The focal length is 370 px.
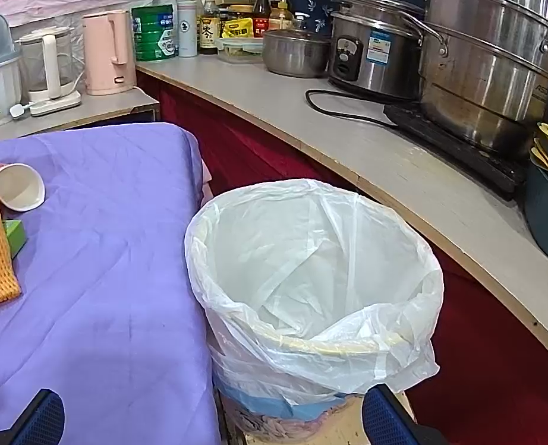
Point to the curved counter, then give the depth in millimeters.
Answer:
(421, 189), 468 millimeters

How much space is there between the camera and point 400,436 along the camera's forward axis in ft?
0.267

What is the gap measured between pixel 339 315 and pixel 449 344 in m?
0.167

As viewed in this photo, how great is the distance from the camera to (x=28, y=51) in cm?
71.7

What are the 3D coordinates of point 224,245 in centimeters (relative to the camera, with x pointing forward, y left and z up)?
(39.3, 5.3, -2.4)

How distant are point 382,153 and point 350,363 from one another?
14.81 inches

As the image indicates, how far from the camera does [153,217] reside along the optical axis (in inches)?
16.06

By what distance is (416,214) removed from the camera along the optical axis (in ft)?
1.345

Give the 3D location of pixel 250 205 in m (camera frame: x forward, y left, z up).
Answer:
(0.421, 0.026, 0.019)

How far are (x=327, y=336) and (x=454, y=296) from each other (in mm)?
208

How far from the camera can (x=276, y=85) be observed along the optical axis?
31.87 inches

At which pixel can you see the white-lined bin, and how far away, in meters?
(308, 295), 0.525 meters

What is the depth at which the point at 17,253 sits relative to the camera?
32.8cm

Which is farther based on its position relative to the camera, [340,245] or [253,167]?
[253,167]

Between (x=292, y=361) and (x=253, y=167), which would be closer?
(x=292, y=361)

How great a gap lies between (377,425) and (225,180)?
0.847 m

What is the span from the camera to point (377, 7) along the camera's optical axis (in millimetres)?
711

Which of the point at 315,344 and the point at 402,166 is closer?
the point at 315,344

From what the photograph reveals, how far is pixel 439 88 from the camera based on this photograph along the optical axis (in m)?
0.551
